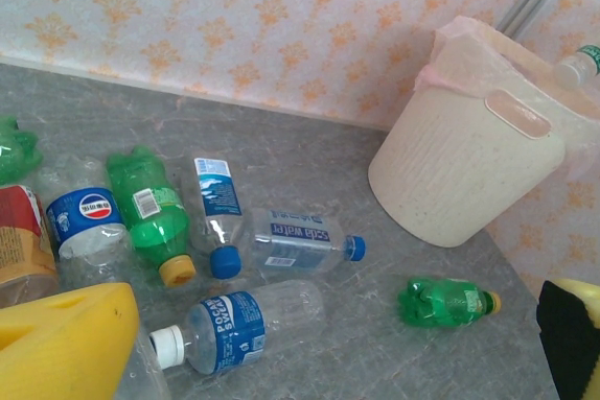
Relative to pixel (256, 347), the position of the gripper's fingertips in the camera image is higher.
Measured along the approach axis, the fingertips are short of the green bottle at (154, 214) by 257 millimeters.
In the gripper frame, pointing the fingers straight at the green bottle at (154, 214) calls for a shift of 174 millimeters left and 156 millimeters down.
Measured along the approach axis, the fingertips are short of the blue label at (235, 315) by 185 millimeters.
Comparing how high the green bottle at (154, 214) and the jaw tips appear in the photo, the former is higher.
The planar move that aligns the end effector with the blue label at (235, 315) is 85 millimeters left and 211 millimeters down.
